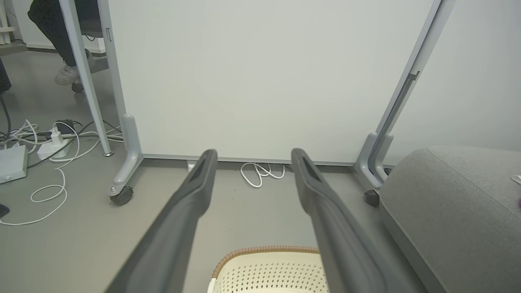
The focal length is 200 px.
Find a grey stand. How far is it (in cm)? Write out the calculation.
Pixel: (118, 190)
Edges: (119, 203), (135, 122)
Size in pixels = sqrt((135 - 119)**2 + (203 - 122)**2) = 83 px
Physical size ~ 28.3 cm
Depth = focal length * physical size / size in pixels = 200 * 28.3 / 83 = 68.2 cm
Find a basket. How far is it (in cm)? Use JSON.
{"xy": [265, 269], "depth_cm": 44.9}
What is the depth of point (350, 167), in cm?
100.9
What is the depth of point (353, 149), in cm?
87.0
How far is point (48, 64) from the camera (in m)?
1.83
